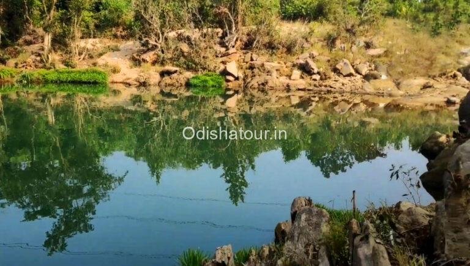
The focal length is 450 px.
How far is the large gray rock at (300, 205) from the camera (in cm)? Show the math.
Edges: (290, 218), (312, 199)
Physical size ≈ 36.4 cm
Size in pixels = √((312 − 290)² + (218 − 199)²) = 29 px
Depth = focal length × physical size ÷ size in pixels = 450 × 36.4 ÷ 29 = 564.8 cm
